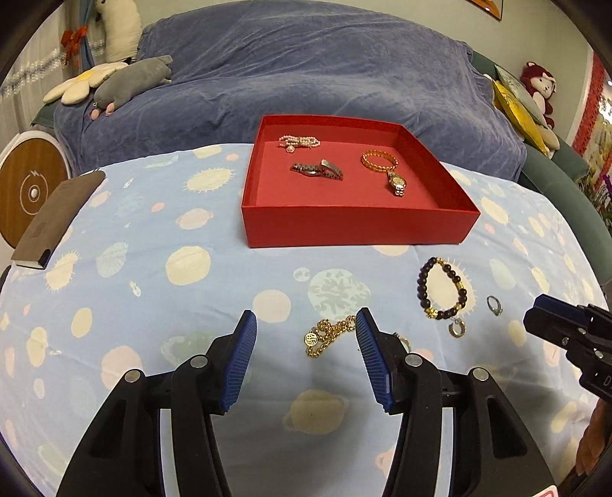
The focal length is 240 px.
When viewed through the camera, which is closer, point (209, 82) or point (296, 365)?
point (296, 365)

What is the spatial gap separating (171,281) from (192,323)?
0.048 metres

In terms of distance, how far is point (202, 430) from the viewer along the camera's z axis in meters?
0.045

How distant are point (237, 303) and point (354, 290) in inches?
3.84

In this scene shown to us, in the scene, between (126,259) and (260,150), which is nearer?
(126,259)

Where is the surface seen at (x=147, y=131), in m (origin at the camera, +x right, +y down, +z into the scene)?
(-0.581, -0.458, 0.625)

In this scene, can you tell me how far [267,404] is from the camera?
13.6 centimetres

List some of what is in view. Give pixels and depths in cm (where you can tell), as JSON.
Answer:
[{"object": "red tray", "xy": [360, 224], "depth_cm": 20.5}, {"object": "pearl bracelet", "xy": [299, 142]}, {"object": "gold chain", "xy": [329, 335]}, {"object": "gold bracelet", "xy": [380, 159]}, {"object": "blue-covered sofa", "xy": [306, 77], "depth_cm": 75.7}, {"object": "brown notebook", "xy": [57, 220]}]

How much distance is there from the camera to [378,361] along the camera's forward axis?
81 millimetres

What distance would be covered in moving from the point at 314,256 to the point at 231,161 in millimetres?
211

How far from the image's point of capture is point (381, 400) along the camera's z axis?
0.069m

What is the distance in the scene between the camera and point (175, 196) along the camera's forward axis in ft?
0.860

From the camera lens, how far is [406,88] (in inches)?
31.71

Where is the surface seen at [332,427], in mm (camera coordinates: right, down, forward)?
(17, 114, 127)

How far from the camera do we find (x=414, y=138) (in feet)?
1.030

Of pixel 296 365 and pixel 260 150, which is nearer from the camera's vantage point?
pixel 296 365

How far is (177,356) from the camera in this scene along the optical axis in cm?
14.8

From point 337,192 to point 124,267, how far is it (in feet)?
0.854
